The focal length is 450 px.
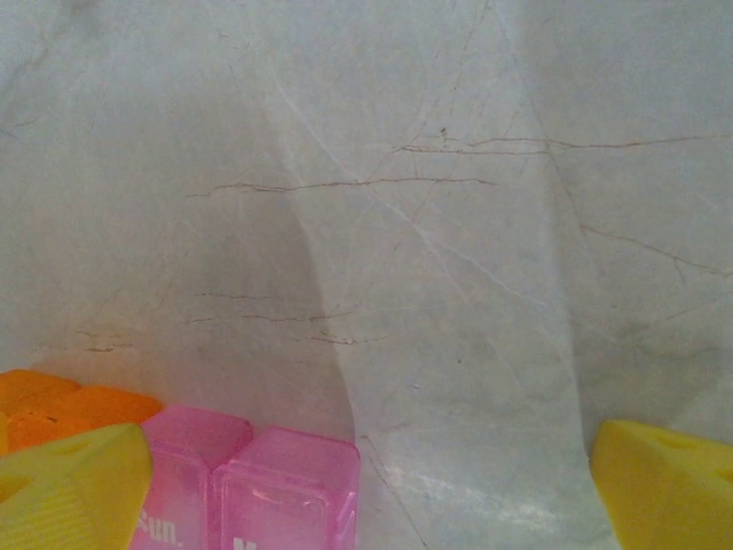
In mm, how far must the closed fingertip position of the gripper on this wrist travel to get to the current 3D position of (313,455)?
16

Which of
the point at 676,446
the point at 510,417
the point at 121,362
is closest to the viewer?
the point at 676,446

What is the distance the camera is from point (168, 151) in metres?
0.112

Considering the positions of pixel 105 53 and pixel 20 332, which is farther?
pixel 20 332

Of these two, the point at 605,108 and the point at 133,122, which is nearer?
the point at 605,108

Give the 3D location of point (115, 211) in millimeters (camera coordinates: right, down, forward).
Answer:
(-66, -17, 120)

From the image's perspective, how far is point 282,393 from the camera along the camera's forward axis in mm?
113

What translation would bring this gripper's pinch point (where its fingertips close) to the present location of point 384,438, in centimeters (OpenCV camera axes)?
(0.4, 0.3, 1.4)

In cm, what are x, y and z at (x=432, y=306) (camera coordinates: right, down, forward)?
(1.6, 0.7, 9.9)

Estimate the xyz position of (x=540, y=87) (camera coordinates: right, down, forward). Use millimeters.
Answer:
(35, -37, 87)

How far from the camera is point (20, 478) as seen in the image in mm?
70

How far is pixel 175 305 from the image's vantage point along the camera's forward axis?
0.388 feet

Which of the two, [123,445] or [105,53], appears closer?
[123,445]

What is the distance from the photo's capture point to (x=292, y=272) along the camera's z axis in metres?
0.107

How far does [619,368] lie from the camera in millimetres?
90

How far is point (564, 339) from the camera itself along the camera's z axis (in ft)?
0.302

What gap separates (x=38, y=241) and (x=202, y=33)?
3.02 inches

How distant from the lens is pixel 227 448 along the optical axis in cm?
10.2

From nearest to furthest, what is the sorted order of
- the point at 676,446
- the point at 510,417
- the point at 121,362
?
the point at 676,446
the point at 510,417
the point at 121,362

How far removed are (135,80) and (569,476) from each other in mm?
138

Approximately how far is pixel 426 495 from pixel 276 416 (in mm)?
41

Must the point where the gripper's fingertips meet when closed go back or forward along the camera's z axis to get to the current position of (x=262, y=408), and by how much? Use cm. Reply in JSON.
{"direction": "forward", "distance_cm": 2.2}

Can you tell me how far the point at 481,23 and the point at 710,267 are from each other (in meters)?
0.064

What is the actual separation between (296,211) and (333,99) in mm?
26

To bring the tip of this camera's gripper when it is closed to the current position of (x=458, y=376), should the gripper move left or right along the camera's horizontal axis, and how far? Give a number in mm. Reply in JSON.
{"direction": "right", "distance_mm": 20}

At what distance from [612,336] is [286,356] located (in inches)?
2.85

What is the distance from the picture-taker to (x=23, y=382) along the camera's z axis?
127 millimetres
